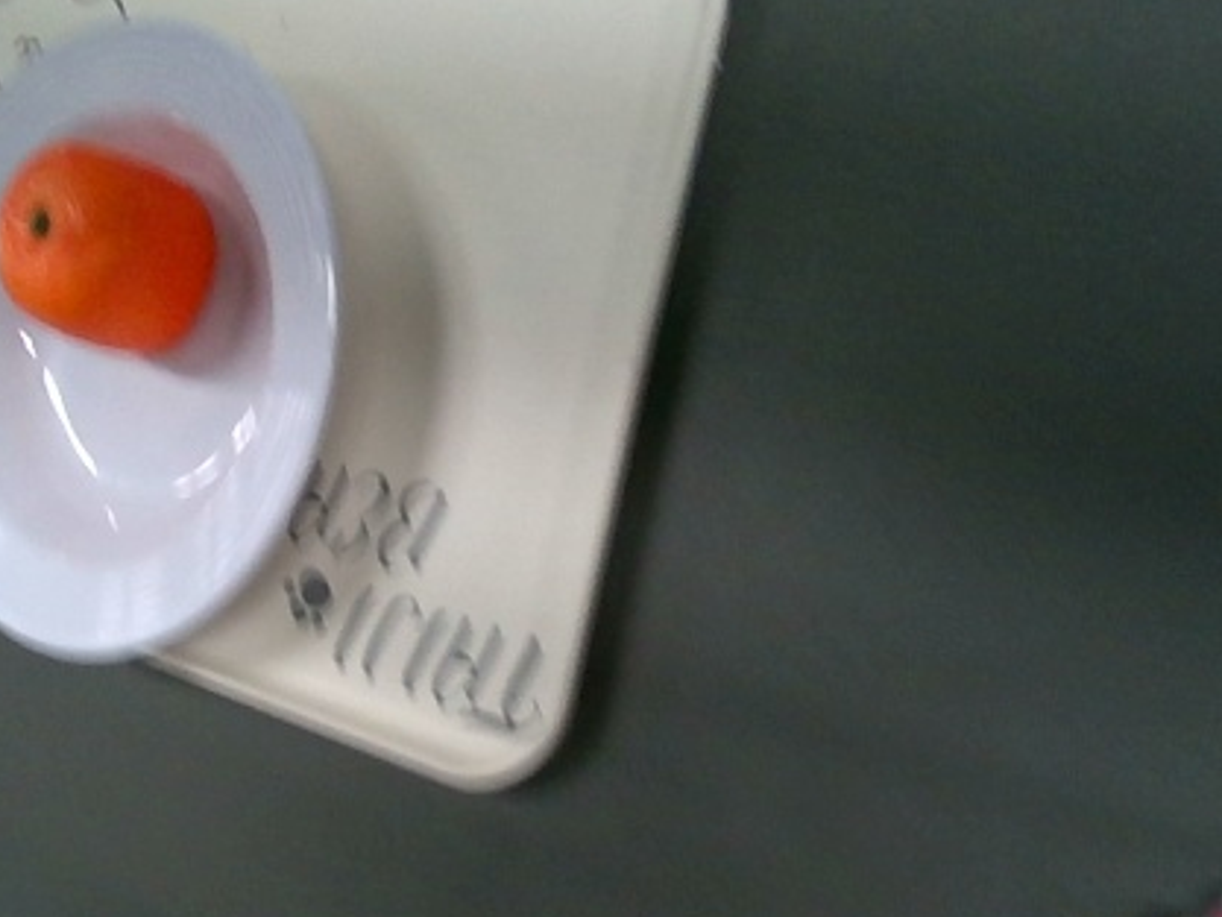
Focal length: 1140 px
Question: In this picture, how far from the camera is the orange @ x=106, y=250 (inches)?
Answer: 15 in

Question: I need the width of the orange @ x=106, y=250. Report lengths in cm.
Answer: 7 cm

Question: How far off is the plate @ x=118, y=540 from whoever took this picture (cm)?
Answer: 43 cm

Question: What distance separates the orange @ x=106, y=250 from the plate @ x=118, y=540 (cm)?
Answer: 11 cm

